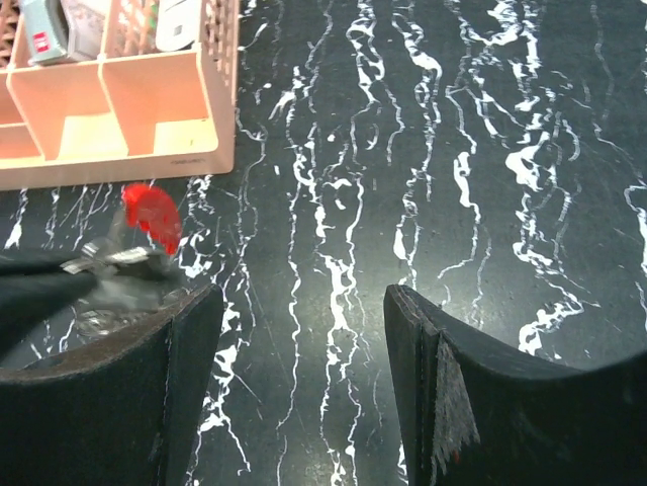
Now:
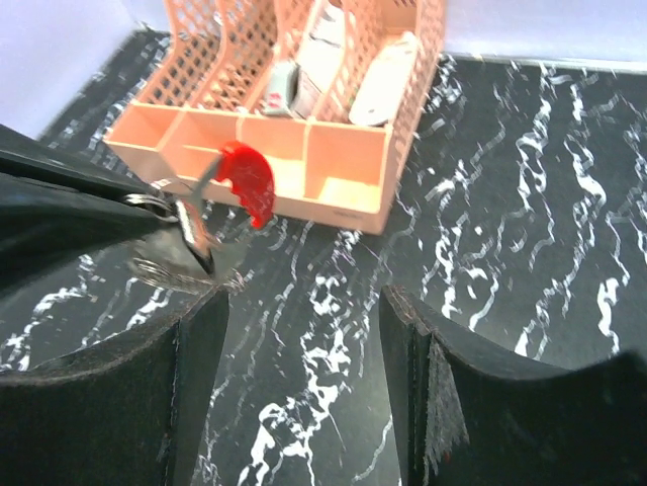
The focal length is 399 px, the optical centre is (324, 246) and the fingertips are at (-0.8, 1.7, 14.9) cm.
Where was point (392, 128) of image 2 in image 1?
[203, 47]
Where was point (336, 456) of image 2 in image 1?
[253, 411]
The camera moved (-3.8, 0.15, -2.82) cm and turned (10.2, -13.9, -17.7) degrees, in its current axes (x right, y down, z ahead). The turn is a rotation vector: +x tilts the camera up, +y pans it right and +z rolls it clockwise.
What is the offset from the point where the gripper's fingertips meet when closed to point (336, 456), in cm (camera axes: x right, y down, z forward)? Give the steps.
In image 1: (253, 411)
Lens distortion: small
Without the rotation = (253, 411) rotated by (-10.2, 13.9, 17.7) degrees = (286, 477)
Parallax in x = 286 - 336 = -50 px
Pixels from centre = 286 - 324 = -38 px
Depth = (focal length · move right - pixels from centre · move ahead) / parallax = (399 · (-3.8) - (-38) · (-2.82)) / (-50) = (-1516.2 - 107.16) / (-50) = -1623.36 / (-50) = 32.5 cm
Right of the camera = (x - centre x) · depth / focal length = (336 - 324) · 32.5 / 399 = 1.0 cm
Down from the camera = (y - centre y) · depth / focal length = (456 - 246) · 32.5 / 399 = 17.1 cm
Offset = (right, down, depth) - fingertips = (1.0, 17.1, 32.5) - (-0.8, 1.7, 14.9) = (1.8, 15.4, 17.6) cm
If I closed now, would that point be between the fingertips? no
